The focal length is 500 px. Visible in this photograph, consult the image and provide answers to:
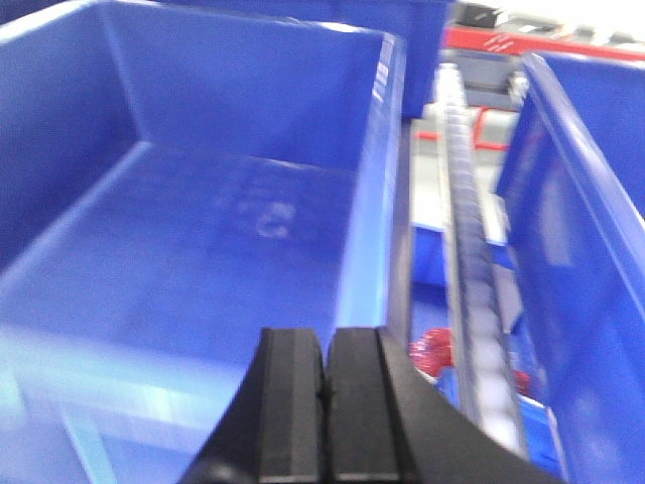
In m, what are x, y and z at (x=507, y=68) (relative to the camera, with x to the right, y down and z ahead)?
(0.387, -0.327, 1.045)

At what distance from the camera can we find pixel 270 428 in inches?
3.19

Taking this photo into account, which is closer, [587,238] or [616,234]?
[616,234]

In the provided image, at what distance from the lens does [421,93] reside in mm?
705

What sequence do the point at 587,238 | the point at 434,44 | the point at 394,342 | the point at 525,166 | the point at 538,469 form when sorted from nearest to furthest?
the point at 538,469 < the point at 394,342 < the point at 587,238 < the point at 525,166 < the point at 434,44

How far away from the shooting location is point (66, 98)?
20.28 inches

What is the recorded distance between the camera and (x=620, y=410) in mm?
274

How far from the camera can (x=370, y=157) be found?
30.6 centimetres

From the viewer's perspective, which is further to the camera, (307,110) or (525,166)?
(307,110)

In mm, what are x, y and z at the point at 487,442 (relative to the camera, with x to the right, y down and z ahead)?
(25, 33, 75)

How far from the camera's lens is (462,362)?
0.436 meters

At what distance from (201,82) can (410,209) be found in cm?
28.4

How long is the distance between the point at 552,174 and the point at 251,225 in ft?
0.947

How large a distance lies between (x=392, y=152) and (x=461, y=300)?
226 millimetres

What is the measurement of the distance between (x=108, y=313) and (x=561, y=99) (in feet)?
1.365

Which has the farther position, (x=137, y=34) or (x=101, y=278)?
(x=137, y=34)

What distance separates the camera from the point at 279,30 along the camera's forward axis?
1.770ft

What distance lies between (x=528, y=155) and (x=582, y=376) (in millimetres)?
240

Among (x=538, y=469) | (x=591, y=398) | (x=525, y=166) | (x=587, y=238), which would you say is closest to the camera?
(x=538, y=469)

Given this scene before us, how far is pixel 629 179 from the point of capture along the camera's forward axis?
1.889 feet

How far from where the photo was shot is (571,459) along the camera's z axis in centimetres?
32.8

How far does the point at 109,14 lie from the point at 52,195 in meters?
0.210

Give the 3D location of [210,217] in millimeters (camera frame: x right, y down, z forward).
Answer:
(-118, -8, 526)
